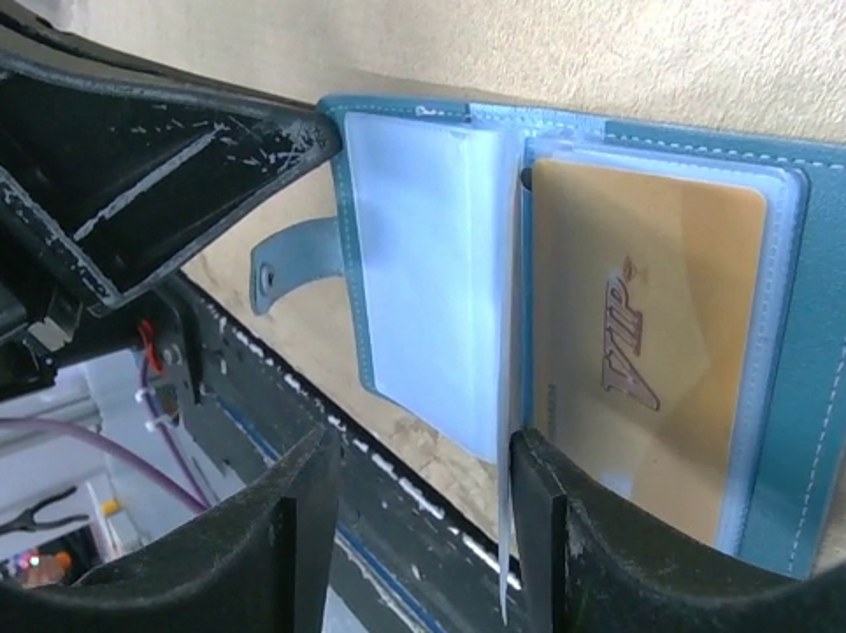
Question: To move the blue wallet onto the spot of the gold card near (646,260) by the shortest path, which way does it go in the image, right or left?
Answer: Right

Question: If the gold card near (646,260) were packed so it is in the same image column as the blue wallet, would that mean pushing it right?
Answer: No

